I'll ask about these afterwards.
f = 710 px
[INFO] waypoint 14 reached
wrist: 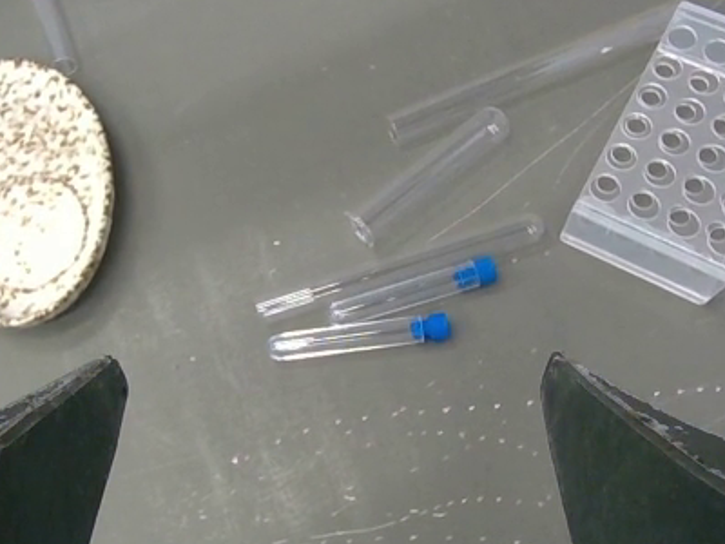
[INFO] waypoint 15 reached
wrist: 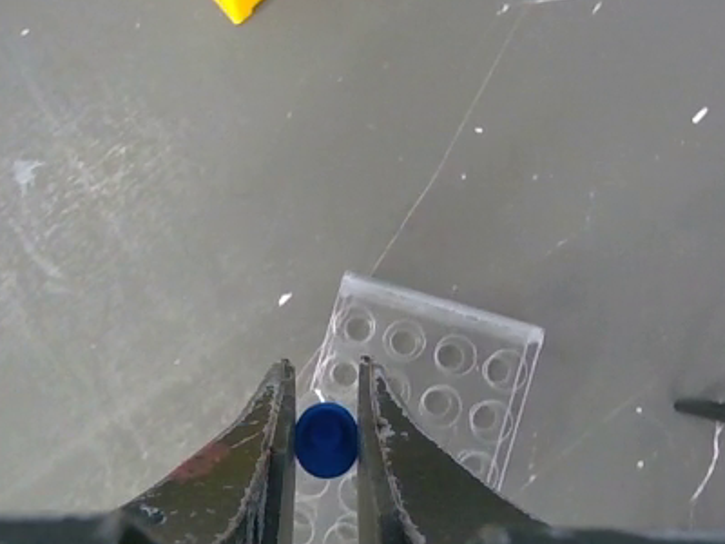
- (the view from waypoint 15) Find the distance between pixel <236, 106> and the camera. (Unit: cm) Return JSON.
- {"estimate_cm": 30.5}
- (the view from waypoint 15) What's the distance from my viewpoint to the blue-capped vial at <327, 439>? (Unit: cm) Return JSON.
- {"estimate_cm": 12.8}
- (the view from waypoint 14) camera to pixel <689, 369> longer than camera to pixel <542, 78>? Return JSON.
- {"estimate": false}
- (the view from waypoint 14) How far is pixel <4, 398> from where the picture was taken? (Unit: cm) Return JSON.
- {"estimate_cm": 35.2}
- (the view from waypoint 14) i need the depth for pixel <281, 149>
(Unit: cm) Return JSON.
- {"estimate_cm": 39.0}
